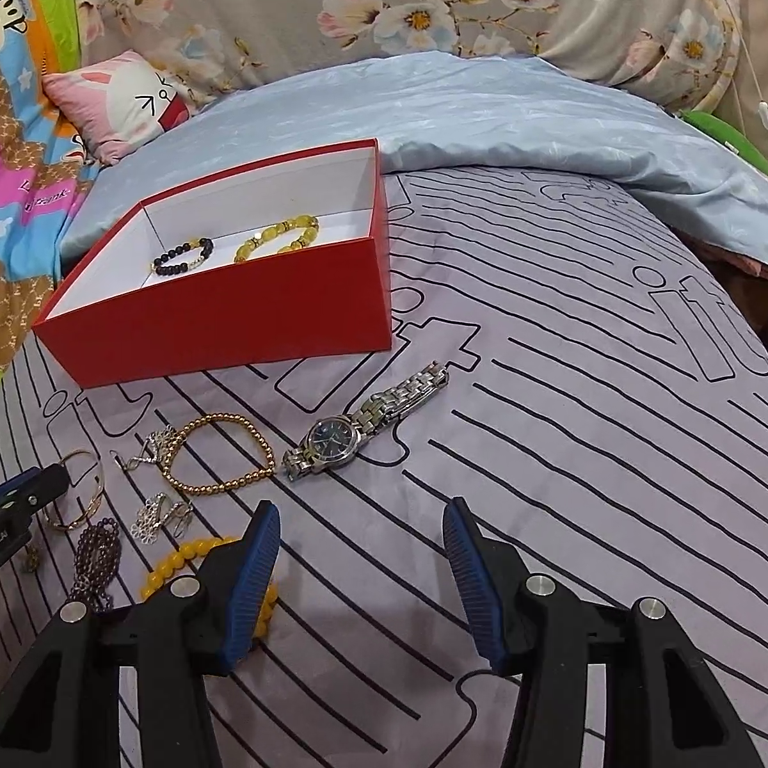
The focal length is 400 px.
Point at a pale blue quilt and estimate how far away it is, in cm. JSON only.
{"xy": [486, 111], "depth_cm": 40.1}
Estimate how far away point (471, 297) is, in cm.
22.2
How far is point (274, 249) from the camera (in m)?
0.295
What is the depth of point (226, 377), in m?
0.218
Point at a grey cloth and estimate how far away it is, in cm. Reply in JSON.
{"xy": [582, 463], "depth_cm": 15.2}
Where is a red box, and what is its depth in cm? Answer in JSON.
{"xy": [230, 315], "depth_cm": 18.8}
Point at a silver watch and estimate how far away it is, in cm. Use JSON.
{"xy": [358, 426], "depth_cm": 17.9}
